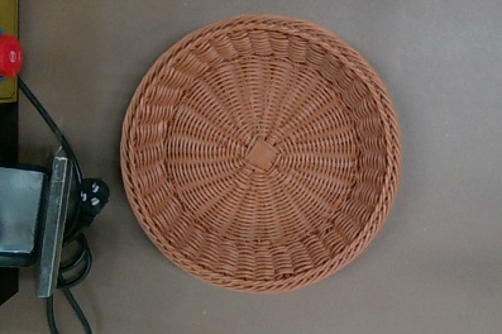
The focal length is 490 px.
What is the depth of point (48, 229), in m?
0.50
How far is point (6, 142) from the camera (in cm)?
52.9
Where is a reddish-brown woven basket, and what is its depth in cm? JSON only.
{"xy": [262, 142], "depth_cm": 54.4}
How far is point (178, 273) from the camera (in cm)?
59.0
